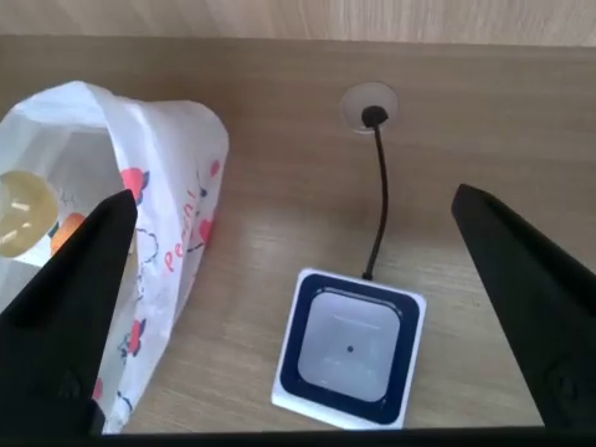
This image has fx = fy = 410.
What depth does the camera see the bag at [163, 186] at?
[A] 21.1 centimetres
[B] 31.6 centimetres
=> [B] 31.6 centimetres
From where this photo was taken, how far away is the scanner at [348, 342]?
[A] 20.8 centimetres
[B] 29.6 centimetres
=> [B] 29.6 centimetres
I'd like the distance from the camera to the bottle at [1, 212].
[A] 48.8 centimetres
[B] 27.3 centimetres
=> [B] 27.3 centimetres
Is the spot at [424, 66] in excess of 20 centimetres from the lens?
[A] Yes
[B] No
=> [A] Yes
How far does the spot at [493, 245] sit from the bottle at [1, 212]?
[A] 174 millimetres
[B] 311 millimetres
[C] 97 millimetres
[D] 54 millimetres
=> [B] 311 millimetres
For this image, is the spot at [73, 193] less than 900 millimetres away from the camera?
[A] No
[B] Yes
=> [B] Yes
